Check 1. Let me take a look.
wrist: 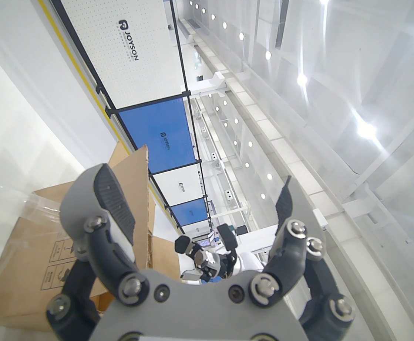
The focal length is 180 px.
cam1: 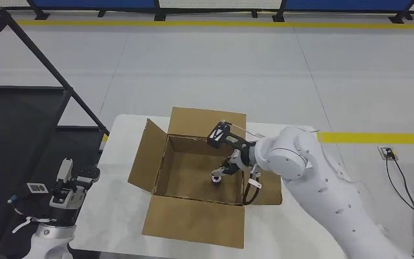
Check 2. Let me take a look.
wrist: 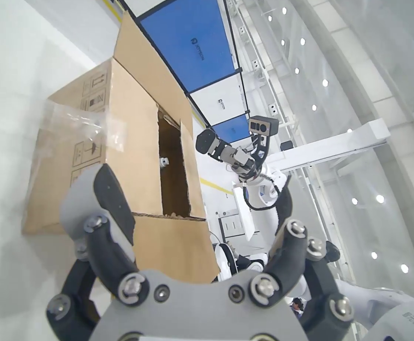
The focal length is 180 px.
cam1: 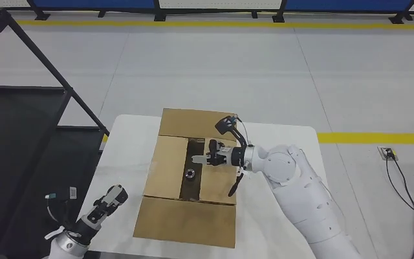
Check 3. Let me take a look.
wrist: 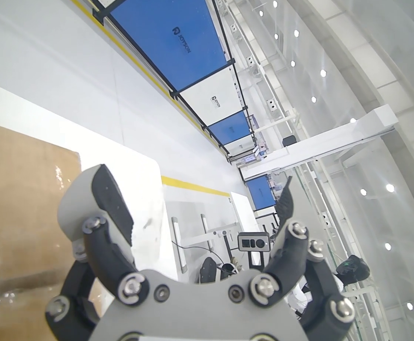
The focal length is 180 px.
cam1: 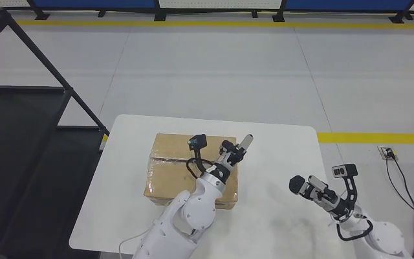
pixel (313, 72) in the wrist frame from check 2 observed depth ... 5.5 metres
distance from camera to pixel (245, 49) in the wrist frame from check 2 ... 5.8 metres
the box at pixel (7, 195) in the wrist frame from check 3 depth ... 0.1 metres
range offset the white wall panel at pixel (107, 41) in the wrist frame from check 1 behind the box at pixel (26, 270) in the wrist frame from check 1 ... 1.6 metres
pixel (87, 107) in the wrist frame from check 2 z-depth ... 0.2 metres
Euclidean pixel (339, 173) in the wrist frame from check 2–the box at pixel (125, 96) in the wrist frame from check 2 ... 7.3 metres
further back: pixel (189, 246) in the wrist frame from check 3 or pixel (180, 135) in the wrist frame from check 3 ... Pixel (180, 135) in the wrist frame from check 3
